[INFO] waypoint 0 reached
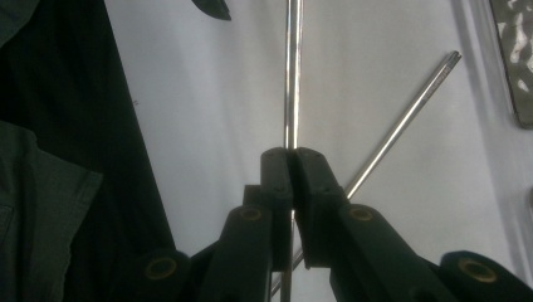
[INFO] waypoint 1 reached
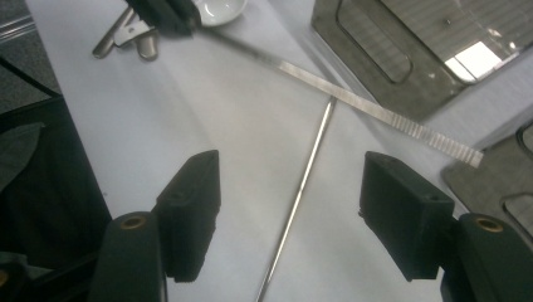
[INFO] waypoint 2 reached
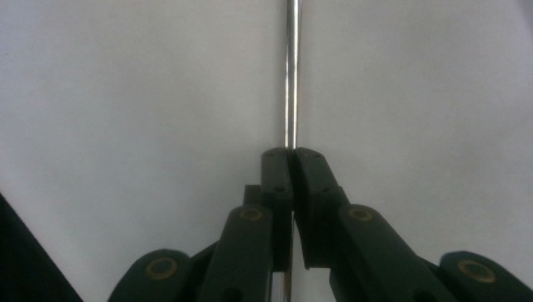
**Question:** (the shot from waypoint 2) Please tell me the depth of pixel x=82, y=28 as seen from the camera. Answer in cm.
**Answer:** 10.6 centimeters

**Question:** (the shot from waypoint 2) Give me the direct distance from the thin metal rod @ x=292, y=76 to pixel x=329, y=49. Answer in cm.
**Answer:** 1.8 centimeters

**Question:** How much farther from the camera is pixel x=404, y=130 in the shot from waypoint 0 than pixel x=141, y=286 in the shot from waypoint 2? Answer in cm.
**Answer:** 13.5 centimeters

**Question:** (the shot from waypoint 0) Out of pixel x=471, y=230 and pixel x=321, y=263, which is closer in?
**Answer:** Pixel x=321, y=263

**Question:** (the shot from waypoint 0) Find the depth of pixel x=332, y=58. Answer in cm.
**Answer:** 17.7 centimeters

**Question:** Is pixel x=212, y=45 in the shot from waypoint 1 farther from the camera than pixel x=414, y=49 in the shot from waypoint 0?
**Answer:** Yep

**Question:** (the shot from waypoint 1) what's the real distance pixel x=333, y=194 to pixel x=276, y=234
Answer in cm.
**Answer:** 5.6 centimeters

